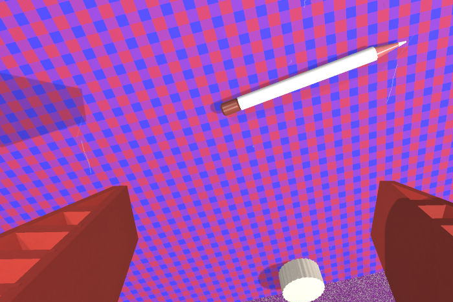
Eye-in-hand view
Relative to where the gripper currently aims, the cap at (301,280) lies 3.8 cm right and 14.1 cm down.
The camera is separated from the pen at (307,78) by 17.0 cm.
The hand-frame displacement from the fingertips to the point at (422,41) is 8.8 cm right, 2.8 cm up and 11.0 cm forward.
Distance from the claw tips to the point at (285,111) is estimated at 11.0 cm.
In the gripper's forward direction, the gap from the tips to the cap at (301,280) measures 11.0 cm.
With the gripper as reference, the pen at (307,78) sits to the right.
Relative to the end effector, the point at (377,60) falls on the right.
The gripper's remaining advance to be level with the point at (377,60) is 10.9 cm.
